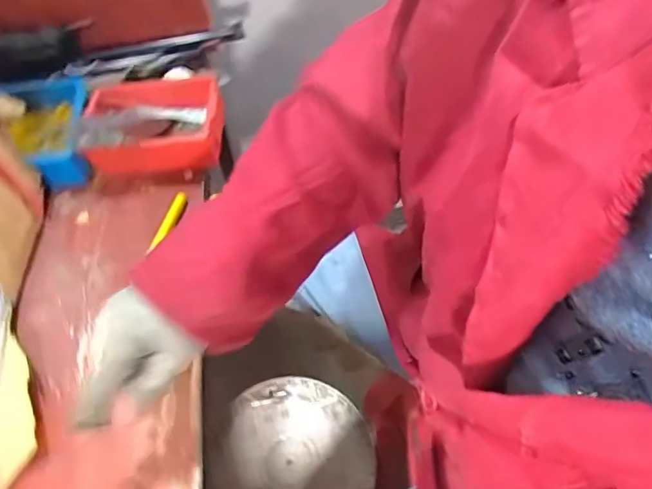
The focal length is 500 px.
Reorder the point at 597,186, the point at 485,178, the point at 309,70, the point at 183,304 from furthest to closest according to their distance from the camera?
1. the point at 309,70
2. the point at 183,304
3. the point at 485,178
4. the point at 597,186

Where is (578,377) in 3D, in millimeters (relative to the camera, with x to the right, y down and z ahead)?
(130, 68, 255)

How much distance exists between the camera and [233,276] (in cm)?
35.4

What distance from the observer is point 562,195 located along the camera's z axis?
20.8cm

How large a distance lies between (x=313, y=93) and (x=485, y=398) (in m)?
0.233

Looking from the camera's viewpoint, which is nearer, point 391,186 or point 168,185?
point 391,186

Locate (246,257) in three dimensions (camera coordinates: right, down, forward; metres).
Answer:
(-0.057, 0.009, 0.357)

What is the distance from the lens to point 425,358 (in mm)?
369

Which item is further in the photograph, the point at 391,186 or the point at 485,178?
the point at 391,186

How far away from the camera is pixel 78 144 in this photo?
0.508 metres

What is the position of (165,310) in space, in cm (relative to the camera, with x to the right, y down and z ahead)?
(-11.1, 4.6, 34.4)

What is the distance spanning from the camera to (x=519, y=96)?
0.750 feet

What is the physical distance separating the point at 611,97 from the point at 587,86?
1.2 cm

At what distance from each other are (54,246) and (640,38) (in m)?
0.523

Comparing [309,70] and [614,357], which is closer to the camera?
[614,357]

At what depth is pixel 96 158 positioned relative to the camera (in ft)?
1.740

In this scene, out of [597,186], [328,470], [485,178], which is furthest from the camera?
[328,470]

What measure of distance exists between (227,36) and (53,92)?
21.5 cm

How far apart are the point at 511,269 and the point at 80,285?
1.386ft

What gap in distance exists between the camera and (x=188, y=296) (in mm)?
348

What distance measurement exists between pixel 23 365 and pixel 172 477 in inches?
6.48

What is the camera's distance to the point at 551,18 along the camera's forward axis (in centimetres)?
21.1

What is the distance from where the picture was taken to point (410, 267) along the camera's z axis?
1.687ft
